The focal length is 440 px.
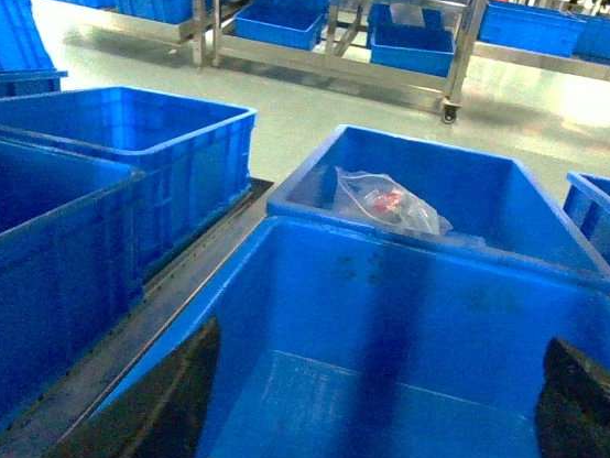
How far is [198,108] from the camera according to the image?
0.933 m

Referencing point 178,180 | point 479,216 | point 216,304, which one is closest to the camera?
point 216,304

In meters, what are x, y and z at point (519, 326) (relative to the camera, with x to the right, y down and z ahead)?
(0.207, 0.095, 0.417)

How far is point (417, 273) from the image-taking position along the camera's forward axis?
0.420 m

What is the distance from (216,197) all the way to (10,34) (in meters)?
0.514

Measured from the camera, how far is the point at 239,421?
402mm

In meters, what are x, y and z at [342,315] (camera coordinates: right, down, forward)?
(0.039, 0.089, 0.450)

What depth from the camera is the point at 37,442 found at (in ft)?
1.142

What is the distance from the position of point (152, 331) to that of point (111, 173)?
18.3 centimetres

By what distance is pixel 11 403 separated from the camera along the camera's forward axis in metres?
0.374

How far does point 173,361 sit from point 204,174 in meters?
0.655

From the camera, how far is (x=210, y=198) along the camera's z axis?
0.769 m

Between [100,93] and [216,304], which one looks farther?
[100,93]

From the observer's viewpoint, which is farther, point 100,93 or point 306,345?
point 100,93

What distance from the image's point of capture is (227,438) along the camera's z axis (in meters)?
0.385

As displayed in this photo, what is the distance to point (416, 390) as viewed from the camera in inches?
18.08

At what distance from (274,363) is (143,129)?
0.702 m
